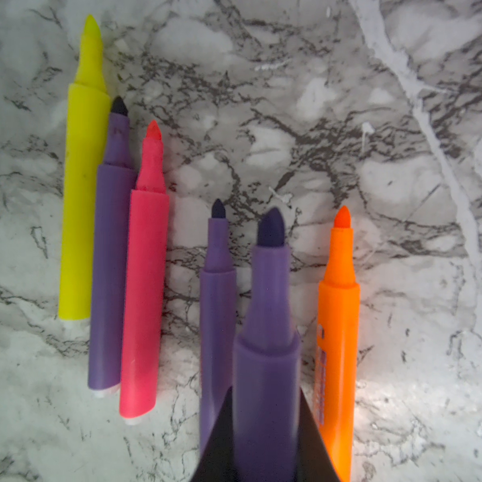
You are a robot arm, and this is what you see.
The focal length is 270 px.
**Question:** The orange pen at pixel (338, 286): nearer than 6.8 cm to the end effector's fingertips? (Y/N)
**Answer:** Y

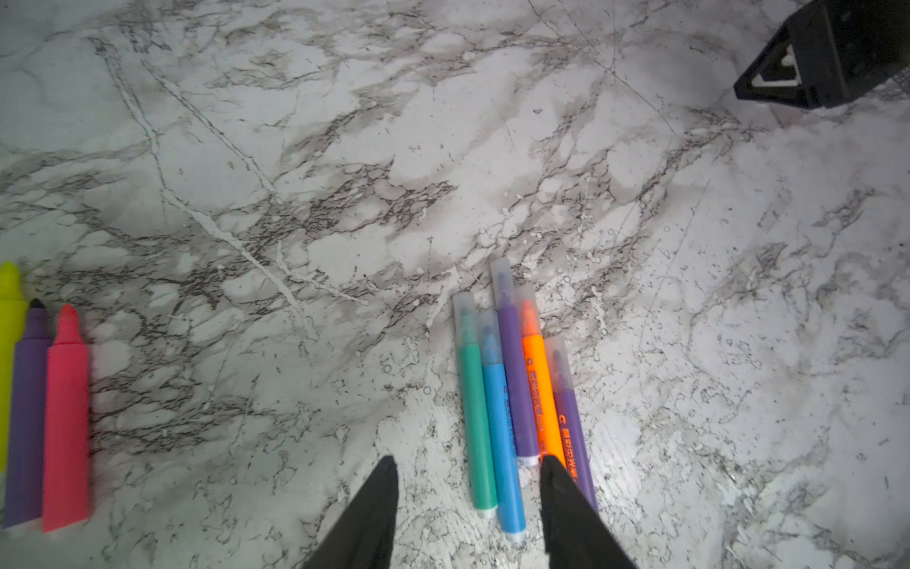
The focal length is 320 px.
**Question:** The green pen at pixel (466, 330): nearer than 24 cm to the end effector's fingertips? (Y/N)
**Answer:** Y

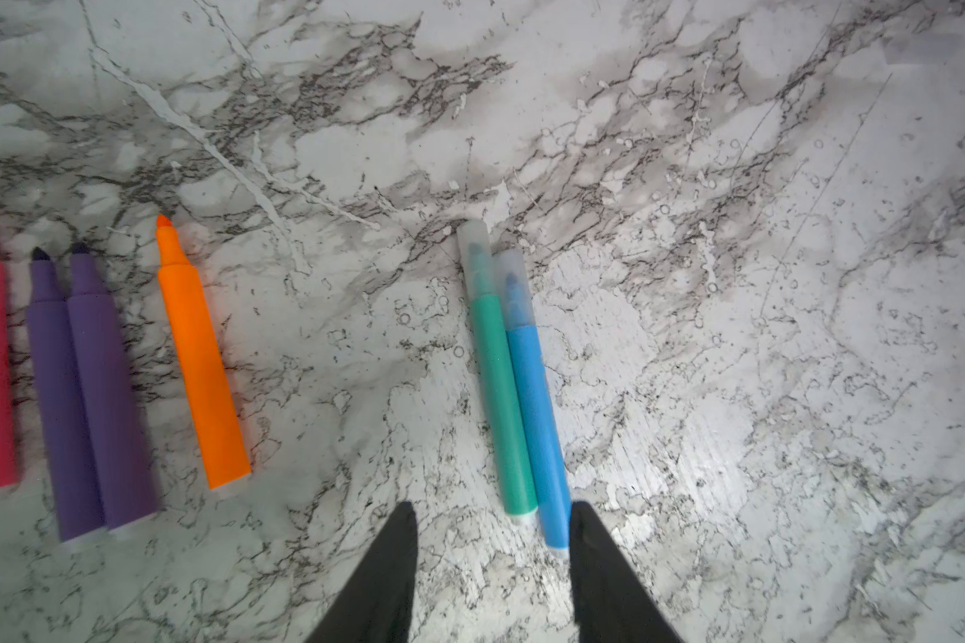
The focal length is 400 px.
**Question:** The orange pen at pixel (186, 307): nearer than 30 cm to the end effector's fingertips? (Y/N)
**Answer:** Y

